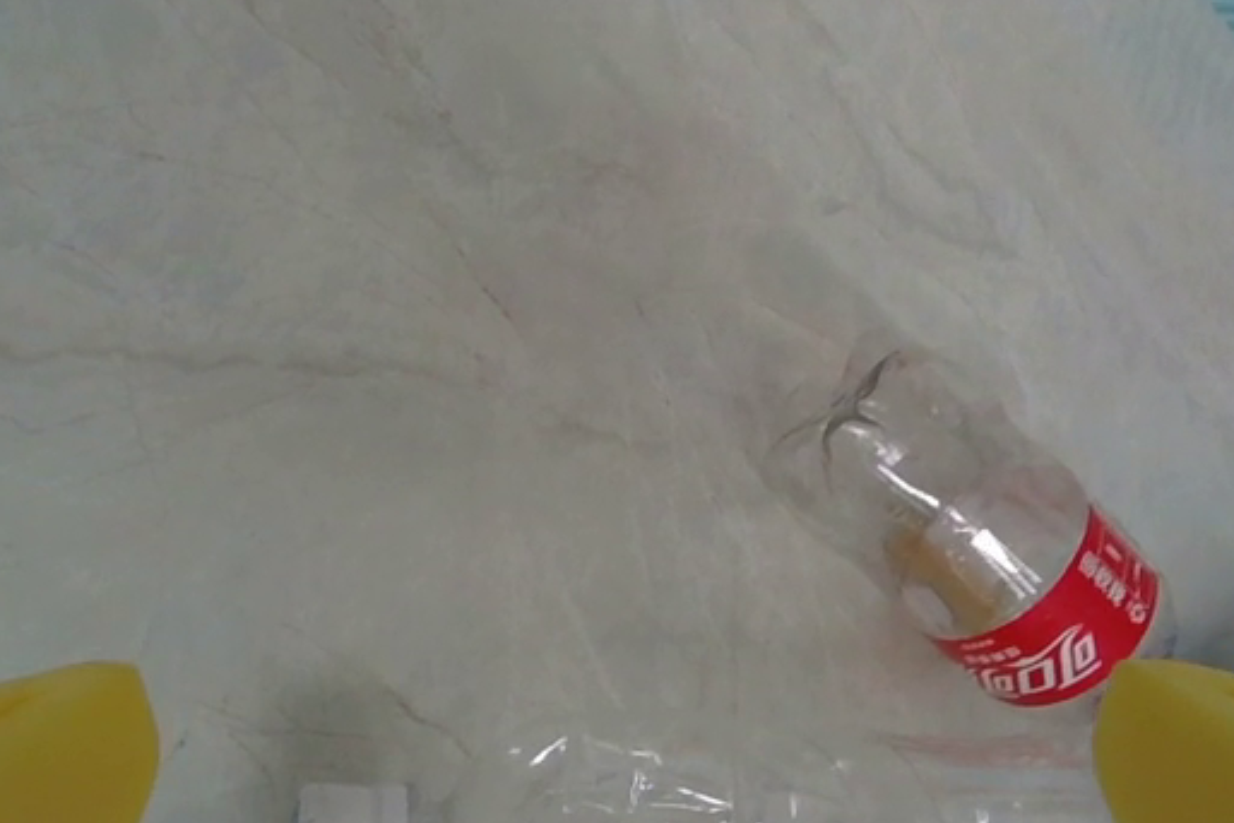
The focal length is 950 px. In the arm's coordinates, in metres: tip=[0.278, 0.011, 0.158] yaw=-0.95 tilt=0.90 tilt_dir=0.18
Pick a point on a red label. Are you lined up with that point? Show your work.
Red label: at (1045, 658)
Spot straight below the gripper: (319, 695)
Offset right in the picture ≈ 0.172 m
Offset up in the picture ≈ 0.007 m
Picture right, in the arm's axes = (cos(yaw), sin(yaw)) = (cos(-0.95), sin(-0.95)) = (0.582, -0.813)
Picture up, in the arm's axes = (-sin(yaw), cos(yaw)) = (0.813, 0.582)
Move = offset right × picture right + offset up × picture up = 0.172 × (0.582, -0.813) + 0.007 × (0.813, 0.582) = (0.106, -0.136) m
Goal = tip + move = (0.278, 0.011) + (0.106, -0.136) = (0.384, -0.125) m
Length of the move = √(0.106² + (-0.136)²) = 0.172 m
Lined up (within 0.02 m)? 0.172 ≥ 0.02, so no
